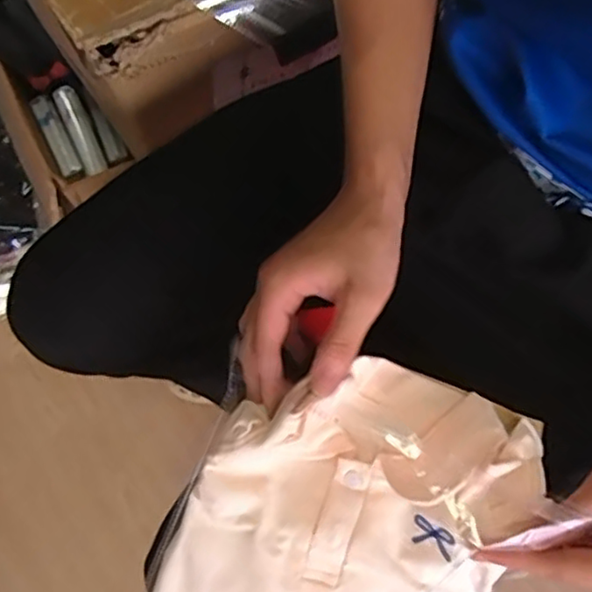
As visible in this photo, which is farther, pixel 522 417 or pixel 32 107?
pixel 32 107

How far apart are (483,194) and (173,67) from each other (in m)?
0.30

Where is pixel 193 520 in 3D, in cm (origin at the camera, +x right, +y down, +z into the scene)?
(-6.9, 15.0, 43.5)

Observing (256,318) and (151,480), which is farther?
(151,480)

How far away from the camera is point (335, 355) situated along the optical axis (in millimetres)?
376

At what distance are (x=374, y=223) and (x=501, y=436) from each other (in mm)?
148

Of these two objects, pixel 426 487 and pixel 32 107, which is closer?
pixel 426 487

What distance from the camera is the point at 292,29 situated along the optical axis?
0.55 metres

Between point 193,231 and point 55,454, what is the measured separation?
1.863 feet

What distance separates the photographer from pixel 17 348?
1.00 metres

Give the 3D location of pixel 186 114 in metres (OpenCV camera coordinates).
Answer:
(-0.110, -0.181, 0.640)

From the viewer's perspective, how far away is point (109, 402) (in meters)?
0.98

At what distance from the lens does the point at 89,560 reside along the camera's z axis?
3.055 ft

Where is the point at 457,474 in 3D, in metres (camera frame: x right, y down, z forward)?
(0.094, 0.104, 0.385)

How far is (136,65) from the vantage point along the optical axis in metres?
0.54

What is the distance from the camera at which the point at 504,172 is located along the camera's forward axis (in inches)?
15.78

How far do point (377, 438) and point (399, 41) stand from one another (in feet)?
0.83

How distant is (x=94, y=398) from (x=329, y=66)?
646mm

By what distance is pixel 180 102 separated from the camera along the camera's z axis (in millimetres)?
620

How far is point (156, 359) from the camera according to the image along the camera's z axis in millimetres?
643

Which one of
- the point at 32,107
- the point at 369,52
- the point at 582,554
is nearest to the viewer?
the point at 582,554

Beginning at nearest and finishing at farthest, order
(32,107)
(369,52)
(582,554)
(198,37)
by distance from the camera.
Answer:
1. (582,554)
2. (369,52)
3. (198,37)
4. (32,107)

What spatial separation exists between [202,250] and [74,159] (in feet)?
1.42
